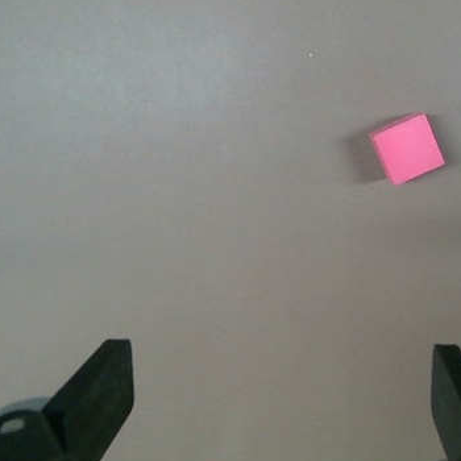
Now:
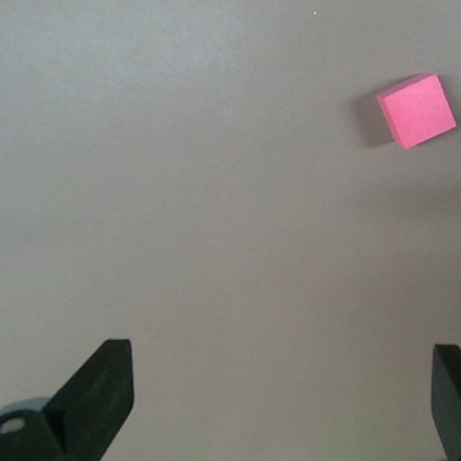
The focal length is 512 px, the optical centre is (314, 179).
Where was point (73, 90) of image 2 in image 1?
[80, 124]
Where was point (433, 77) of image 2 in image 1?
[422, 116]
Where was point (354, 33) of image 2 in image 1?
[348, 74]
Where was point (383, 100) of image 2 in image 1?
[374, 138]
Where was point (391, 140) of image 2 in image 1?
[383, 176]
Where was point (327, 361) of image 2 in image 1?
[319, 396]
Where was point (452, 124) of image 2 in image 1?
[441, 162]
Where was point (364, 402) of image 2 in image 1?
[356, 439]
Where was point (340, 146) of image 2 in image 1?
[333, 182]
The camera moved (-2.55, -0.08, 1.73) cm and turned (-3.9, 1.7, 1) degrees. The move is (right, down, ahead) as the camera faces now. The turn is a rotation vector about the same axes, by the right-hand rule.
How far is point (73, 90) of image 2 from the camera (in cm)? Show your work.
Match in image 1: (80, 124)
Lens distortion: small
Corrected for the turn = (80, 124) rotated by (3.9, -1.7, -1) degrees = (58, 92)
Shift in x = 58 - 73 = -15 px
Pixels from centre = 58 - 314 = -256 px
Depth = (focal length · move right - pixels from centre · move ahead) / shift = (512 · (-2.55) - (-256) · 1.73) / (-15) = (-1305.6 - (-442.88)) / (-15) = -862.72 / (-15) = 57.5 cm
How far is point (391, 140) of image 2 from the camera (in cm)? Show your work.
Match in image 1: (383, 176)
Lens distortion: small
Corrected for the turn = (383, 176) rotated by (3.9, -1.7, -1) degrees = (367, 140)
Shift in x = 367 - 391 = -24 px
Pixels from centre = 367 - 314 = 53 px
Depth = (focal length · move right - pixels from centre · move ahead) / shift = (512 · (-2.55) - 53 · 1.73) / (-24) = (-1305.6 - 91.69) / (-24) = -1397.29 / (-24) = 58.2 cm
